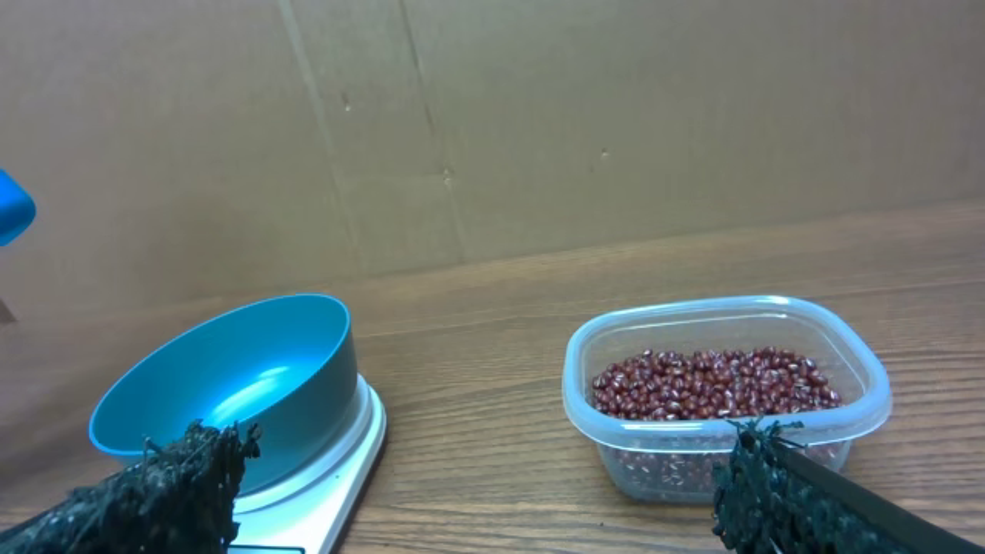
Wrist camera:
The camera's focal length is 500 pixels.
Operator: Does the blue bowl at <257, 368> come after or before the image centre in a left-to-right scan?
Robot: before
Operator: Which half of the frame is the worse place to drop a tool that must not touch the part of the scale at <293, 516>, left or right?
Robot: left
